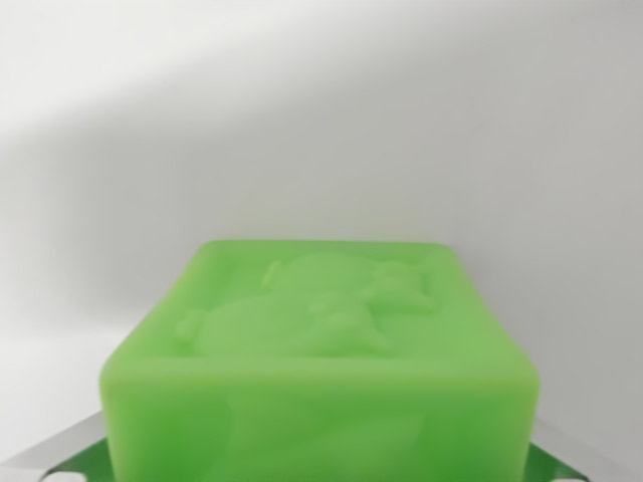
(1) how much farther is point 267,92 compared to point 456,339
Answer in millimeters.
Solution: 28 mm.
(2) how much farther is point 340,180 compared to point 277,329
Answer in millimeters.
Solution: 33 mm.
(3) Work out how far point 123,139 is from the camera's viewpoint. Answer in millimeters.
Solution: 105 mm.
(4) dist point 456,339 to point 267,92 (millimeters)?
Solution: 61 mm.
(5) What's the depth to point 33,103 (millimeters)?
Solution: 103 mm.
(6) Tell me the distance from the camera to point 261,214. Answer in millimeters.
Solution: 110 mm.
(7) Estimate the distance that separates point 123,139 and point 261,214. Answer in millimeters.
Solution: 32 mm.
(8) how far point 340,180 from point 277,329
Answer in millimeters.
Solution: 43 mm.
